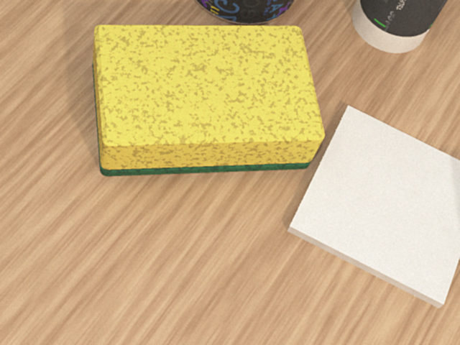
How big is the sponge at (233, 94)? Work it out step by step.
Real size: about 10.8 cm
Endpoints: (95, 100), (315, 92)
Size in pixels = sqrt((315 - 95)^2 + (100 - 92)^2) = 220 px
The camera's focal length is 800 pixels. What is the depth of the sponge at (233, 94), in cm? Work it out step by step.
Depth = focal length * real size / size in pixels = 800 * 10.8 / 220 = 39.3 cm
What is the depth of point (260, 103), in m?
0.39
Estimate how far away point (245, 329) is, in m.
0.37
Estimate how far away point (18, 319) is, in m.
0.35
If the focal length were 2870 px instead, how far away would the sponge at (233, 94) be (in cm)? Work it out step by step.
Depth = focal length * real size / size in pixels = 2870 * 10.8 / 220 = 140.9 cm
